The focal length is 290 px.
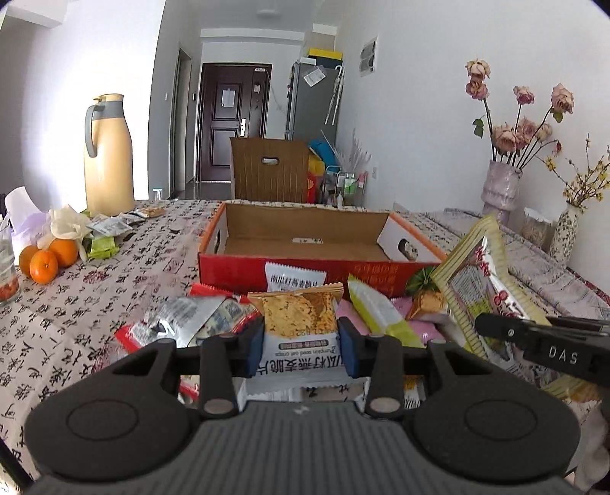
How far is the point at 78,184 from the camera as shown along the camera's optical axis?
231.6 centimetres

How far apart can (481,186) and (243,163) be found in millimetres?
1061

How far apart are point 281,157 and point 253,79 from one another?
151.38 inches

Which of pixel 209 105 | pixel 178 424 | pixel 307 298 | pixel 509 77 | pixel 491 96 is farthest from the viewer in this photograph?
pixel 209 105

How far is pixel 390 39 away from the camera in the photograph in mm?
1625

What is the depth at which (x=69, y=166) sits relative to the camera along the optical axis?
2211mm

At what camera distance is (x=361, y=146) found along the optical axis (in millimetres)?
2360

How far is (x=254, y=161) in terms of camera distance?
127.5 cm

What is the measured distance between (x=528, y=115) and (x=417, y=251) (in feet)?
2.531

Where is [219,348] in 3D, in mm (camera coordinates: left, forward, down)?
(28, 89, 32)

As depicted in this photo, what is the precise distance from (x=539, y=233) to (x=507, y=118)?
50.0 centimetres

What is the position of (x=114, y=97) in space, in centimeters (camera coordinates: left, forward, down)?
(46.6, 51.0, -38.7)

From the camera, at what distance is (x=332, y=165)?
275.6cm

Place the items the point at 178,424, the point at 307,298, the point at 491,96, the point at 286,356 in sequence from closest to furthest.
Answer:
the point at 178,424 < the point at 286,356 < the point at 307,298 < the point at 491,96

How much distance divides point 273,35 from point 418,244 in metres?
4.719

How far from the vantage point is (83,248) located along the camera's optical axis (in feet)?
1.282

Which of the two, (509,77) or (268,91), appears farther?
(268,91)

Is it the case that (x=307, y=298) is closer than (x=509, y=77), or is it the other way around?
(x=307, y=298)

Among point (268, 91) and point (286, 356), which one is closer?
point (286, 356)

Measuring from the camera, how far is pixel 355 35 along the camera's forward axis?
2.314 m

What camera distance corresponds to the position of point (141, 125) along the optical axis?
2266 mm

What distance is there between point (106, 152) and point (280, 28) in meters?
4.407

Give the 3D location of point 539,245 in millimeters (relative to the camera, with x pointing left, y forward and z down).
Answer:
(-694, 624, -25)
